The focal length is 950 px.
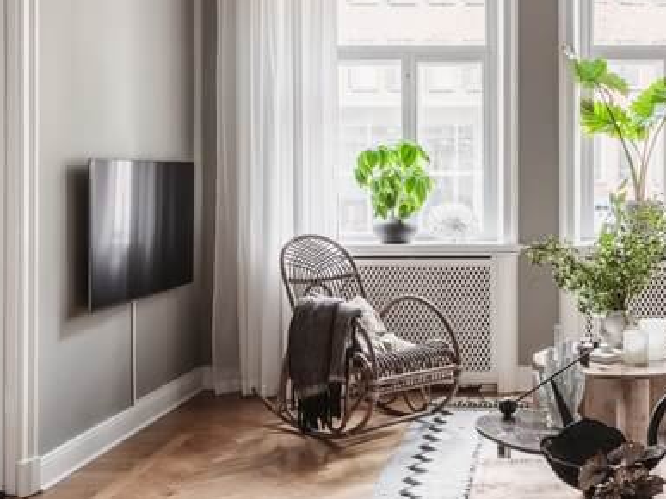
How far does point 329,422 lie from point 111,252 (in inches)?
49.2

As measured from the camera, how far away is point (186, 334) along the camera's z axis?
5.72 m

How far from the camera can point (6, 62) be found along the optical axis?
4013mm

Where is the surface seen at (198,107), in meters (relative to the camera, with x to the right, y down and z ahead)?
(-0.75, -0.84, 5.81)

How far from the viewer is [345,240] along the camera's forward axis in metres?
5.80

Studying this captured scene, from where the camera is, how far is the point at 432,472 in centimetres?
412

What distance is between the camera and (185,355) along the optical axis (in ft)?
18.7

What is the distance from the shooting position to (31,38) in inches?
159

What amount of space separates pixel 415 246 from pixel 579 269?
168 centimetres

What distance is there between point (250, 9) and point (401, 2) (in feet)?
3.03

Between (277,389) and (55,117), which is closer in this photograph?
(55,117)

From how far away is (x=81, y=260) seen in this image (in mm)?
4506

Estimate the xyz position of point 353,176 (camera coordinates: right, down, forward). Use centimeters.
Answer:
(14, -45, 585)

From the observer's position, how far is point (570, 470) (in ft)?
5.41

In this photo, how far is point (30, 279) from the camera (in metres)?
4.10

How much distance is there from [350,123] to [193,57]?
971mm

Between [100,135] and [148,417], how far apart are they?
4.90ft

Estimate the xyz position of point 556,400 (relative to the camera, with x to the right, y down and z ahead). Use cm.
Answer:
(67, 45, 281)

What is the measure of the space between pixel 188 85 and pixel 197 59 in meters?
0.17

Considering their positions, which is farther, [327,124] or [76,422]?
[327,124]
